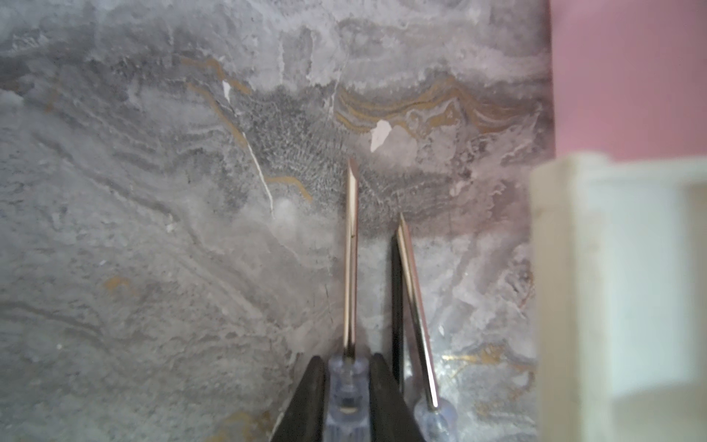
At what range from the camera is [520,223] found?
10.5cm

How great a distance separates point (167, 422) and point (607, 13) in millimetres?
204

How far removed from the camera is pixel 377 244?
0.100 m

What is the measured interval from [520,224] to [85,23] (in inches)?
7.36

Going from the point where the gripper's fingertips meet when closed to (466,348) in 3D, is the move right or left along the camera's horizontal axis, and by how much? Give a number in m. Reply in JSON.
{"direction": "right", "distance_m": 0.051}

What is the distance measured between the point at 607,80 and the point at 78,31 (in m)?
0.188

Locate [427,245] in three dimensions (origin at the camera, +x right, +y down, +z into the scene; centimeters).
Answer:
(3.3, 0.7, 10.2)

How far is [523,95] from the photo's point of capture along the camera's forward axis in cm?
10.5

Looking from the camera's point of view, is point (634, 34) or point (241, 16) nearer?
point (634, 34)

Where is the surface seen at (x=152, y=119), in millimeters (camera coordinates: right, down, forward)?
(-74, -39, 95)

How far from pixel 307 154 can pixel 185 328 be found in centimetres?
7.8

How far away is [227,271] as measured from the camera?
0.096 m

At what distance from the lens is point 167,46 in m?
0.096

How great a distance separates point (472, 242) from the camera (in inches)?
4.07

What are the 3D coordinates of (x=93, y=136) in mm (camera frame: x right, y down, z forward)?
(-95, -32, 93)

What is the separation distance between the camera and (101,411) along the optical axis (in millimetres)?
93

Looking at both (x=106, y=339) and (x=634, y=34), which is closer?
(x=634, y=34)

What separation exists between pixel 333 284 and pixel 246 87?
80 millimetres

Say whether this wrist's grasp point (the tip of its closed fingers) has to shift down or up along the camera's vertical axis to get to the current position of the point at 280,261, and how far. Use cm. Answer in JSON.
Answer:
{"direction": "up", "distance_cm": 3.8}

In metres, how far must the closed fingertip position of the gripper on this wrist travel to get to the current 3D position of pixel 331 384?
0.008

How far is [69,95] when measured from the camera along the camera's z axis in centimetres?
9.3

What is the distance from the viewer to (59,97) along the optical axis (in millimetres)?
93

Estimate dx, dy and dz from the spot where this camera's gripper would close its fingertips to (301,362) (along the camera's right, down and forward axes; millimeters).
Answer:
(-17, -1, 4)

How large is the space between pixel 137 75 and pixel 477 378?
17.6 centimetres
